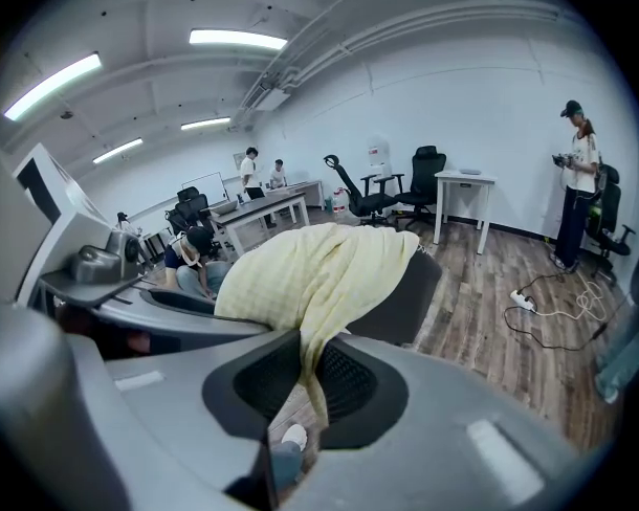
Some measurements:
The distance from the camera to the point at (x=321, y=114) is 2514mm.
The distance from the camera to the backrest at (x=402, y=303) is 253mm.
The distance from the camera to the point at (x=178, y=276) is 871mm.
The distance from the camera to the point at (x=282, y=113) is 3097mm.
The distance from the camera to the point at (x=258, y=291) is 108mm.
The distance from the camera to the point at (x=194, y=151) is 3207mm.
